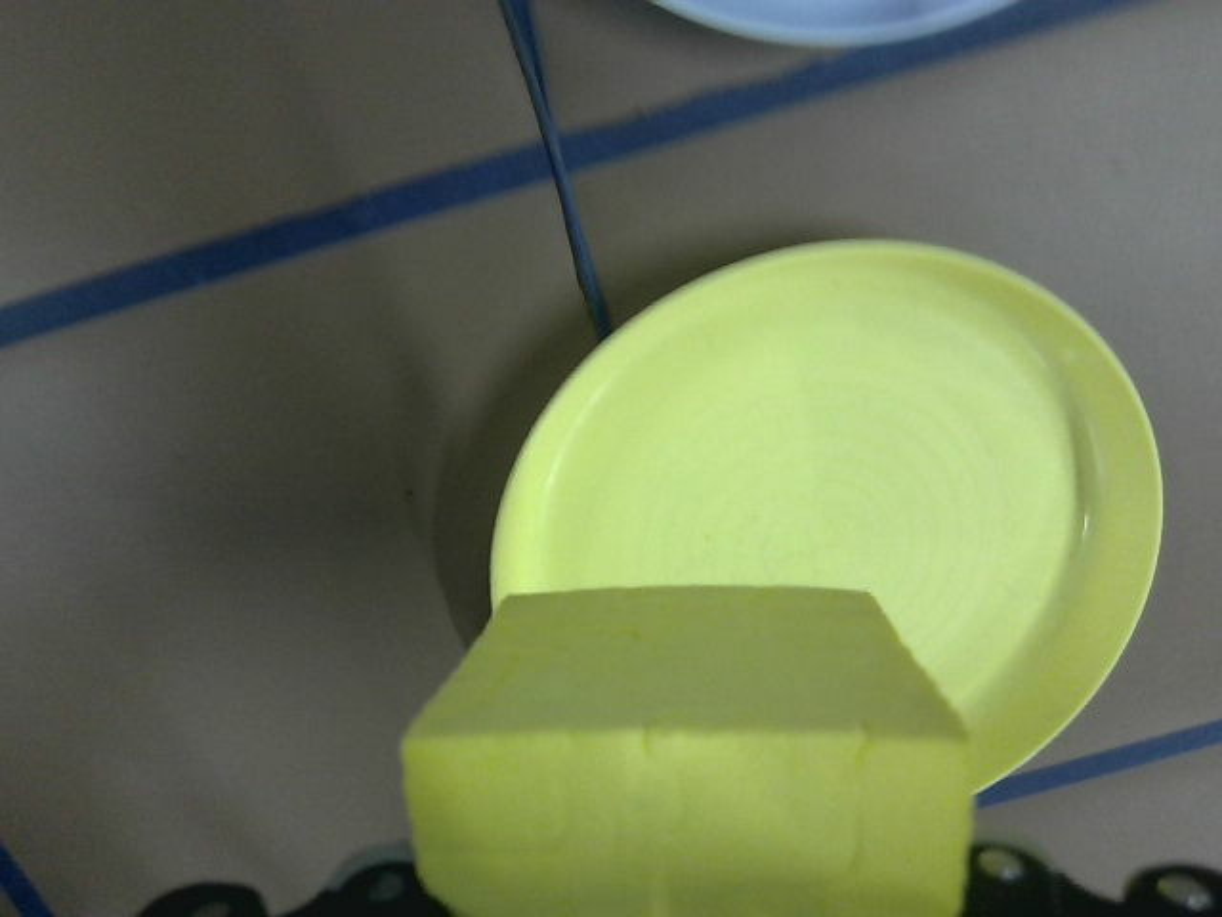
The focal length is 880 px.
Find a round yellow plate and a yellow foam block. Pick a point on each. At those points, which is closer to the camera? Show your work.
Round yellow plate: pixel (860, 480), depth ≈ 26.7 cm
Yellow foam block: pixel (690, 765), depth ≈ 10.6 cm
Compare the depths: 10.6 < 26.7
Answer: yellow foam block
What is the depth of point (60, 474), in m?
0.250
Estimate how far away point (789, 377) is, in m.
0.254
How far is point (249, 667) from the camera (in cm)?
27.8
